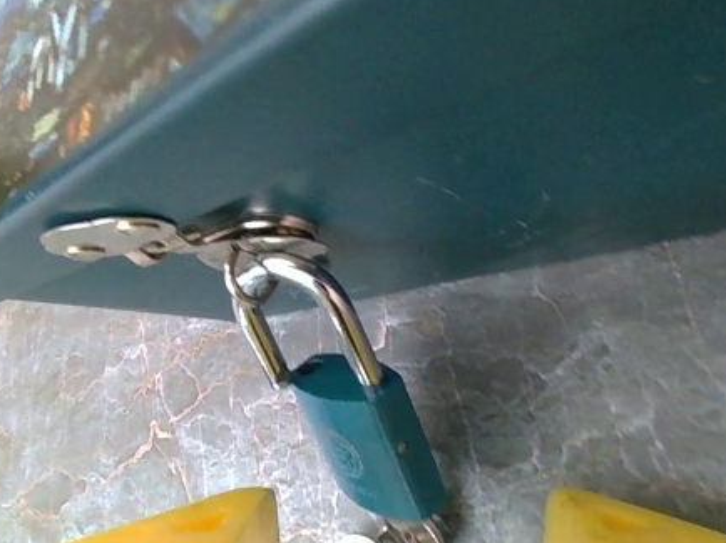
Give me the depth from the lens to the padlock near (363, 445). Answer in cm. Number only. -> 10.3
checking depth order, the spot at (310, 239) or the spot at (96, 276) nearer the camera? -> spot at (310, 239)
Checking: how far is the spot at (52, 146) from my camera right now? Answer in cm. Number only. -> 7.3
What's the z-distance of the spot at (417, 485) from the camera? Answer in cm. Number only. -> 10.3
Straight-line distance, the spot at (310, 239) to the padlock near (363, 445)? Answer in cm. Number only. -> 3.5
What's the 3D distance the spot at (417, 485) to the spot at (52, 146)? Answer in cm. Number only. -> 7.0
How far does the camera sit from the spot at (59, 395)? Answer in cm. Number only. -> 27.4
